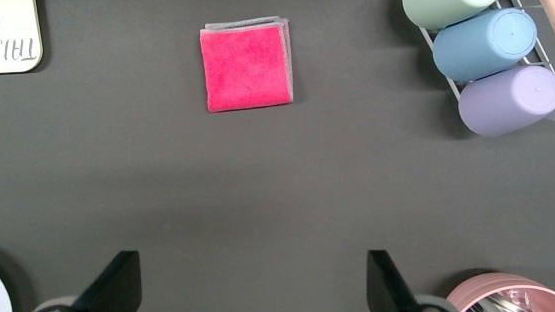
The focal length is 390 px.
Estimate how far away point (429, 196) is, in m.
0.575
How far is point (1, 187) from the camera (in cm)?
59.9
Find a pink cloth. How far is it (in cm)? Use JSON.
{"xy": [246, 68], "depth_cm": 53.9}
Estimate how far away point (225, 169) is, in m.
0.581
